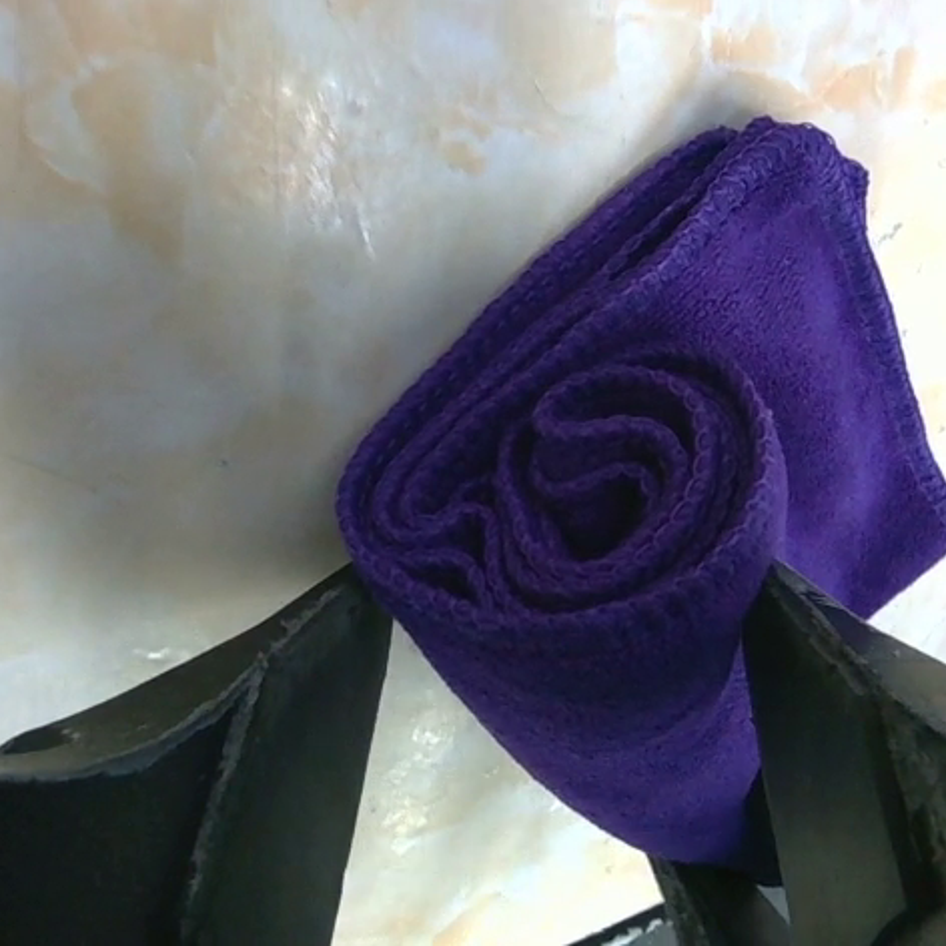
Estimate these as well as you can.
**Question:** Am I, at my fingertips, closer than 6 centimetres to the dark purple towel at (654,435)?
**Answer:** yes

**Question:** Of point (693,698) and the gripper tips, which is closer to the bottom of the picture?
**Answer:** point (693,698)

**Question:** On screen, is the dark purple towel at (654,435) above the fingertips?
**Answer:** yes

